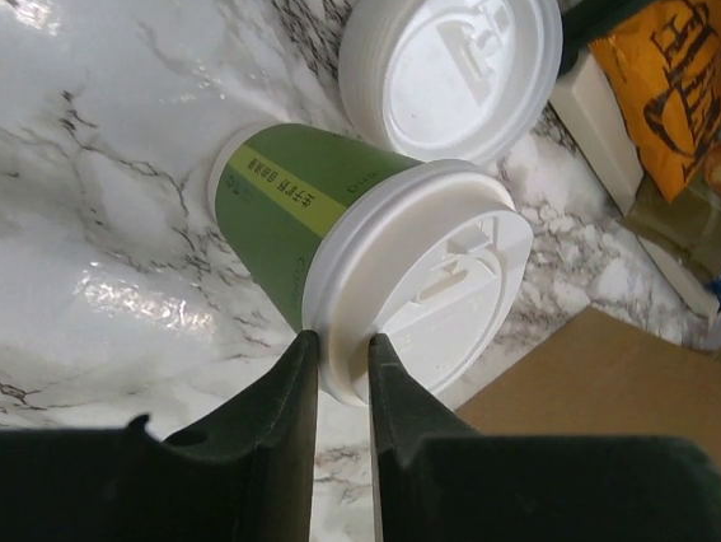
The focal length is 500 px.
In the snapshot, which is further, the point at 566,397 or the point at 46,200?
the point at 566,397

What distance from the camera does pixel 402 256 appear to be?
5.30 inches

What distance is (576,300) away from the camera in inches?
18.21

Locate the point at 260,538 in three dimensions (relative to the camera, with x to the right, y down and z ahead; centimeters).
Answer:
(-1.3, 3.3, 6.1)

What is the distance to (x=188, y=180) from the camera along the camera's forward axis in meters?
0.220

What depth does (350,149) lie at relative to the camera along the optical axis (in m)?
0.177

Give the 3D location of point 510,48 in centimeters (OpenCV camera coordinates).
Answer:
(7.0, -10.4, 23.2)

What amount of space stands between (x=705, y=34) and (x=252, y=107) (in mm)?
282

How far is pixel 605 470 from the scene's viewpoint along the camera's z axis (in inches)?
1.22

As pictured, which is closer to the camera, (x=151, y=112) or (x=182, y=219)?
(x=151, y=112)

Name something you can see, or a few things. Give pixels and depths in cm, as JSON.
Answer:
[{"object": "takeout coffee", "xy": [360, 250], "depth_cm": 13.4}, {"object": "bench", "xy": [83, 158], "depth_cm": 19.4}, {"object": "paper bag", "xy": [607, 402], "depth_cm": 38.4}]

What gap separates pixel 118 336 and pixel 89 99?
0.102m

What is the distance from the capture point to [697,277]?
0.503 meters

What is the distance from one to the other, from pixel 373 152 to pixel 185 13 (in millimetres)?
98

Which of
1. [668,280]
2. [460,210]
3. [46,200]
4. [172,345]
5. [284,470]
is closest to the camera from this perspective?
[284,470]

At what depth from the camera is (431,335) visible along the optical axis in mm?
166

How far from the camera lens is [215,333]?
0.254 metres

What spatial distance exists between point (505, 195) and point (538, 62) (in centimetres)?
11.4
